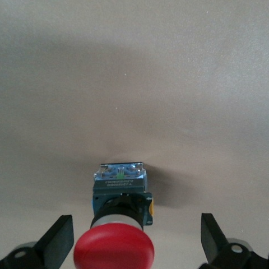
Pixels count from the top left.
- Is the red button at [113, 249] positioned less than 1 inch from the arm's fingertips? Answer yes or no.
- no
